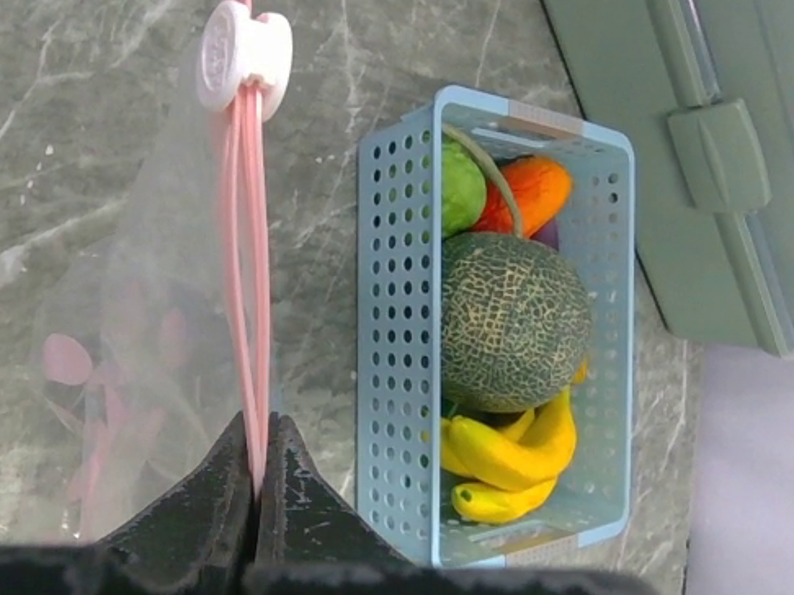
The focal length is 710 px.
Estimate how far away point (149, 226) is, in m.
0.397
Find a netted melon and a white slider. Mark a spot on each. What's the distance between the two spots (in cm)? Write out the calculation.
Netted melon: pixel (517, 306), depth ≈ 40.4 cm
White slider: pixel (249, 44), depth ≈ 10.1 cm
Offset in the image plane ≈ 13.5 cm
Depth offset = 40.4 - 10.1 = 30.3 cm
Distance = sqrt(offset in the image plane^2 + depth offset^2) = sqrt(13.5^2 + 30.3^2) = 33.2 cm
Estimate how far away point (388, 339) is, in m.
0.450
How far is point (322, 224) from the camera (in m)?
0.465
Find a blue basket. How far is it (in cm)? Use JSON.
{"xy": [402, 497], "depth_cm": 43.7}
